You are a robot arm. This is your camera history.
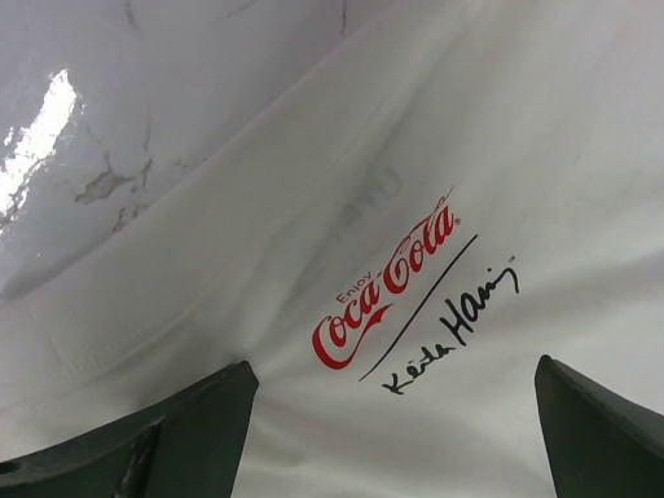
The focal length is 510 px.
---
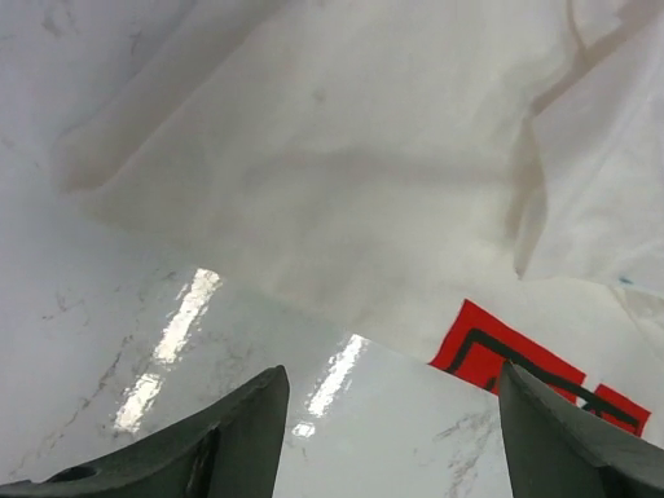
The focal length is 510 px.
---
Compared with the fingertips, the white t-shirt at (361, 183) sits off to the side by 1.2 centimetres left.
